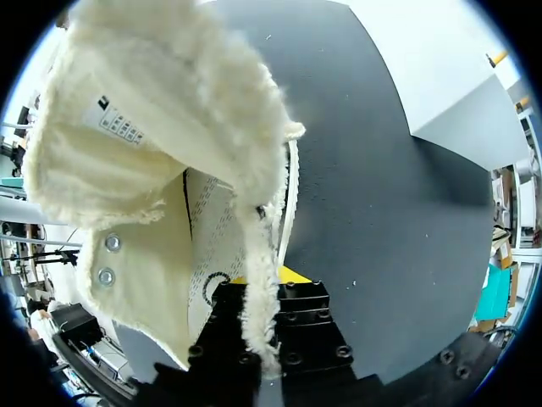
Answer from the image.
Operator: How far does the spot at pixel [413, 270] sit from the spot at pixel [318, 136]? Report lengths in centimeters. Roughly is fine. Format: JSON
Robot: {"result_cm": 17}
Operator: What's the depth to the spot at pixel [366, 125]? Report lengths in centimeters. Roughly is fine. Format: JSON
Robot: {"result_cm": 15}
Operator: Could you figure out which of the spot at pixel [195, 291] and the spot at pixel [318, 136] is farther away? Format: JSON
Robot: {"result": "spot at pixel [318, 136]"}
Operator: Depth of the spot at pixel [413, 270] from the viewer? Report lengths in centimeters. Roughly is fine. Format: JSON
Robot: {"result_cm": 14}
